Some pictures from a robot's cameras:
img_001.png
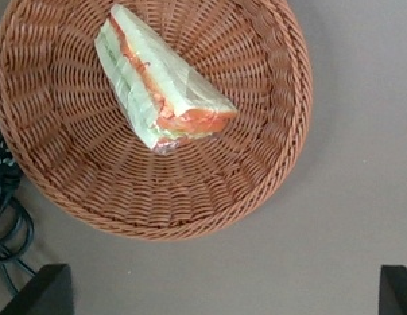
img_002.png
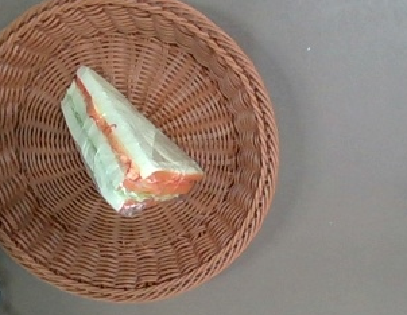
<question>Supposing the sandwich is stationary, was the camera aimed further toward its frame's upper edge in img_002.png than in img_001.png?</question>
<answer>Yes.</answer>
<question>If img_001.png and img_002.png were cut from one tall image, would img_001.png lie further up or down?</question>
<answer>Down.</answer>
